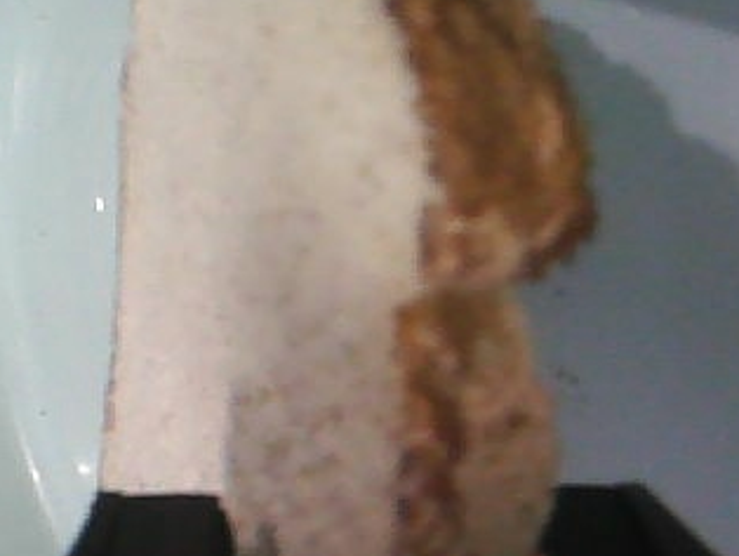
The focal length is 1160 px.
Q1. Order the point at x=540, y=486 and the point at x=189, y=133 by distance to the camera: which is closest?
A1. point at x=540, y=486

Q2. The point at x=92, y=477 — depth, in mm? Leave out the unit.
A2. 238

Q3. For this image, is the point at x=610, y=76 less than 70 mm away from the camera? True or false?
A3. False

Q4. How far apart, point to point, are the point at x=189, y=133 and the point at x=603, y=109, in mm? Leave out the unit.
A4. 47

